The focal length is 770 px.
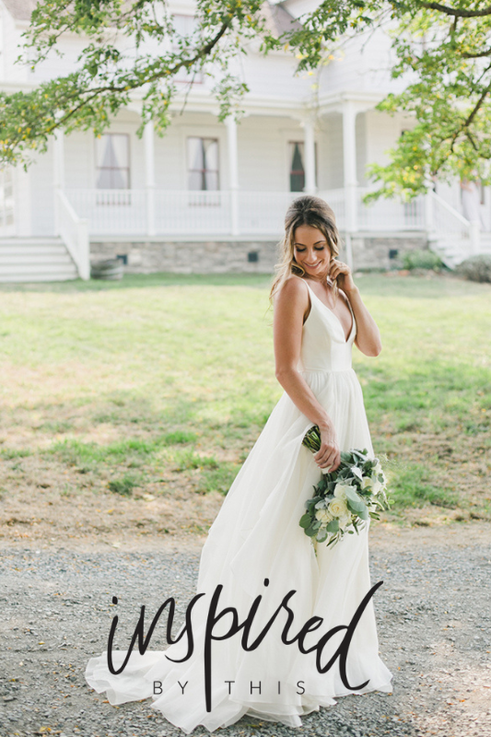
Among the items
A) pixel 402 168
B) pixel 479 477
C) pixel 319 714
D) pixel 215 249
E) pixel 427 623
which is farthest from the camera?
pixel 215 249

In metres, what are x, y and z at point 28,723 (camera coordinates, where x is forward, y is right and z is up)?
(3.02, -0.85, -1.39)

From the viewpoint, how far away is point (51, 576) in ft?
16.0

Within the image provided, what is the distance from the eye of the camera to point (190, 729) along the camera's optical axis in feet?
9.81

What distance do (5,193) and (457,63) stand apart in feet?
53.0

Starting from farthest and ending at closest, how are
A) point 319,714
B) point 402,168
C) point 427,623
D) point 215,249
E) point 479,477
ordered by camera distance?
1. point 215,249
2. point 402,168
3. point 479,477
4. point 427,623
5. point 319,714

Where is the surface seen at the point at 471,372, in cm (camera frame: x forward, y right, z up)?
(1031, 300, -6)

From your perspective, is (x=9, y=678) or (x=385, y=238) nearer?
(x=9, y=678)

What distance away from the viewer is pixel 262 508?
3.24 meters

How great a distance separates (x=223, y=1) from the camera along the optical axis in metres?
5.85

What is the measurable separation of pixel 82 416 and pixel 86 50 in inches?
165

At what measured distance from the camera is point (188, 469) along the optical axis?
751 cm

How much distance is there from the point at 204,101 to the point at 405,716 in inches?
736

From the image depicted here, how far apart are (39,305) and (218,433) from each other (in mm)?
6319

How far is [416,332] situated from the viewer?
12.5m

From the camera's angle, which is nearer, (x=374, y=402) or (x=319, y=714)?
(x=319, y=714)

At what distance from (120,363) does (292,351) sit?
782cm

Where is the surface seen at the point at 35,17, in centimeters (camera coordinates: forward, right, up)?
(569, -154, 258)

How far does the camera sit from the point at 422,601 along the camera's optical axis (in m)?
4.48

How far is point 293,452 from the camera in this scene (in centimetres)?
321

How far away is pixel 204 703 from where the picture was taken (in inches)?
122

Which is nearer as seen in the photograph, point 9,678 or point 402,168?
point 9,678

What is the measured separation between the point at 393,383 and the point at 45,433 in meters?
4.44
